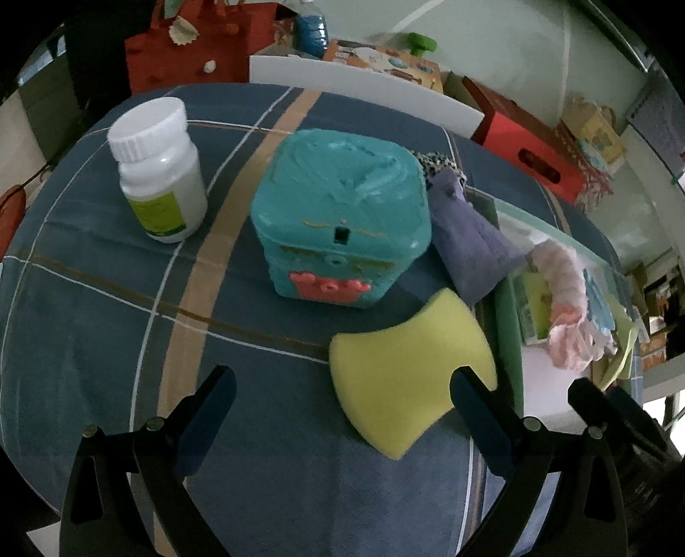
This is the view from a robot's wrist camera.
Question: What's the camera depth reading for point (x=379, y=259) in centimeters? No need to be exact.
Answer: It's roughly 11 cm from the lens.

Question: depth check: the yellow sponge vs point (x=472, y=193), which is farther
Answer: Point (x=472, y=193) sits farther back.

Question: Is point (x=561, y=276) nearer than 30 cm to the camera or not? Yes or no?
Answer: yes

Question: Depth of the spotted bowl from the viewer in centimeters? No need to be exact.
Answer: I can't tell, because I don't see any spotted bowl.

